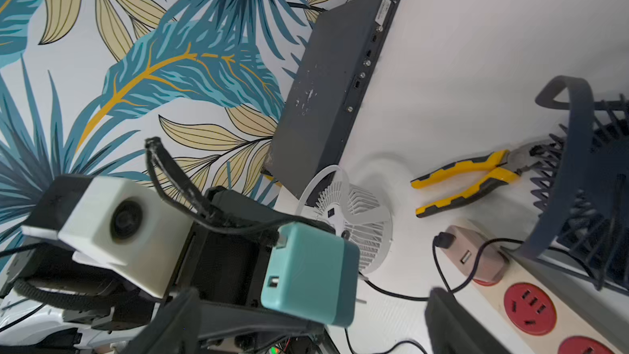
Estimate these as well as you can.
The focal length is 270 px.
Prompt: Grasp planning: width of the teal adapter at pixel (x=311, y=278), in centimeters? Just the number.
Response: 4.8

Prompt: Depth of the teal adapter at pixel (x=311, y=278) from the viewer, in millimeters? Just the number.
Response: 134

